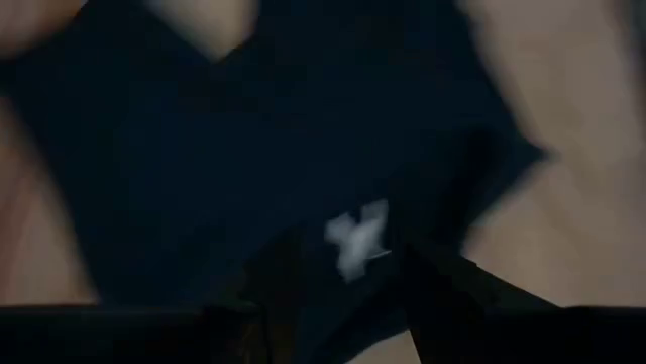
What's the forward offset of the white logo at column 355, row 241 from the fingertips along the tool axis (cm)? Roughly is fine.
9

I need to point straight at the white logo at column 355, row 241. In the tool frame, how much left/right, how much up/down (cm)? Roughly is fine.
1 right; 5 down

